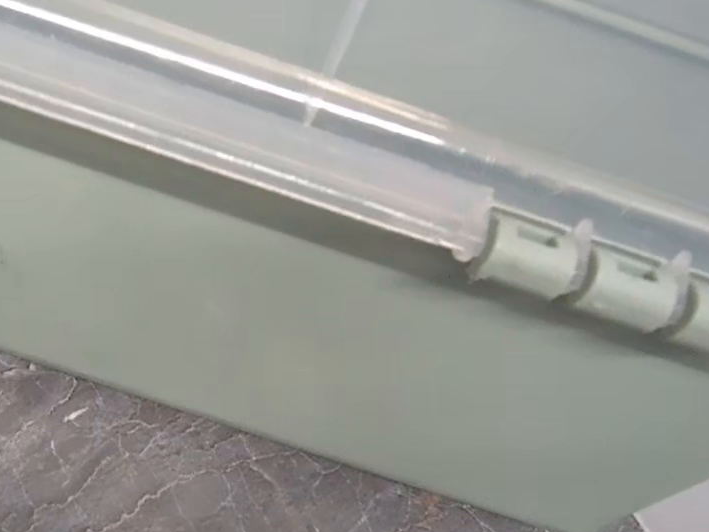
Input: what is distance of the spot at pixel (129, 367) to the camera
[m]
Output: Its depth is about 0.192 meters.
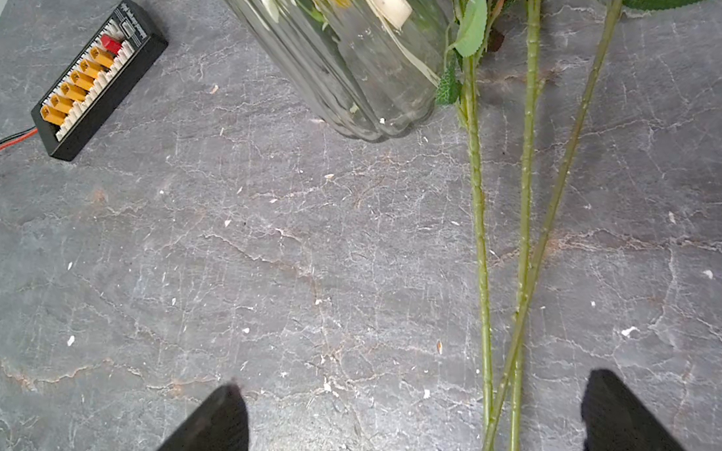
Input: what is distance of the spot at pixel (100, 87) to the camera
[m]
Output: Its depth is about 0.425 meters.
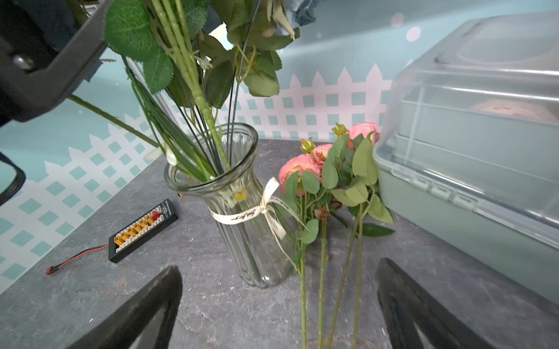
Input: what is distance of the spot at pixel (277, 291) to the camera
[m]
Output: Its depth is about 0.291 meters.
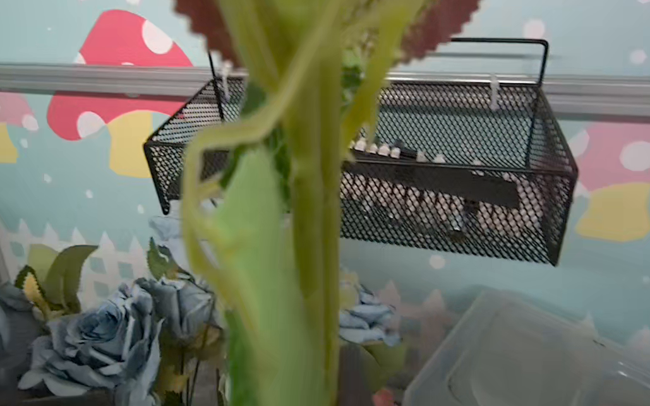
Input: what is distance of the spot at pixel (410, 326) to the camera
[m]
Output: Its depth is about 0.644 meters.
